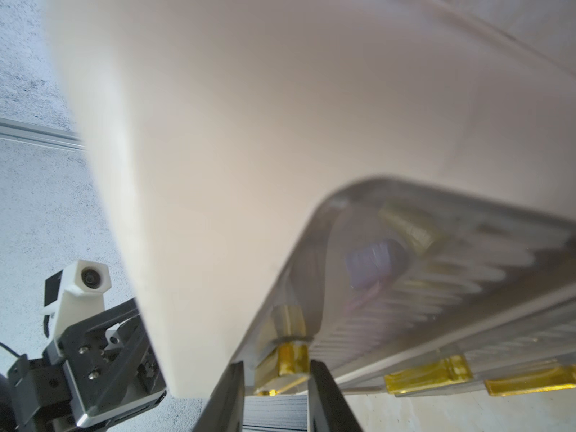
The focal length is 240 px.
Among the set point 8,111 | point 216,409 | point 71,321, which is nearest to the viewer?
point 216,409

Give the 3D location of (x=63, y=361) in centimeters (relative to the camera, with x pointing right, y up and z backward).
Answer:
(-16.0, -9.6, -16.0)

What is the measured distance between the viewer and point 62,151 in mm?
564

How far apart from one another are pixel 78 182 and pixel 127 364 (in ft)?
1.843

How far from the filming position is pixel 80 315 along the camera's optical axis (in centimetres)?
19.5

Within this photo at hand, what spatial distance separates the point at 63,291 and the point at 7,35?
43.8cm

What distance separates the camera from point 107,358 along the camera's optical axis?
169mm

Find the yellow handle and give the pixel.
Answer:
(288,359)

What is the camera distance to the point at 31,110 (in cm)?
50.4

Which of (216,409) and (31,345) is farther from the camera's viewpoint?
(31,345)

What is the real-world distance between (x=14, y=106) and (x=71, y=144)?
0.106 m

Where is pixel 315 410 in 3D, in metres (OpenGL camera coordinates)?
(0.009, -0.058, -0.075)

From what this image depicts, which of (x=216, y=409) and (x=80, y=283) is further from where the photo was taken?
(x=80, y=283)

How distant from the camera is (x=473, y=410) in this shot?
213 millimetres

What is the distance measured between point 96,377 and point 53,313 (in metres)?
0.074

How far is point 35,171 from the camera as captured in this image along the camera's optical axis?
535mm

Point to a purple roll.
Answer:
(373, 262)

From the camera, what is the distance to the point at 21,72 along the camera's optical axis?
1.399 feet

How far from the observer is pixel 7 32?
36.9 cm
